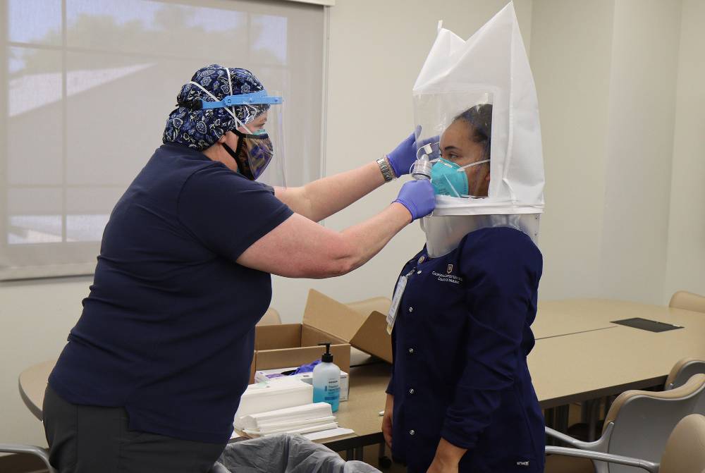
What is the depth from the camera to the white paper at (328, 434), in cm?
188.2
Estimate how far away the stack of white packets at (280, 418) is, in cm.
190.2
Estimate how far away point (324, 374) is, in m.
2.05
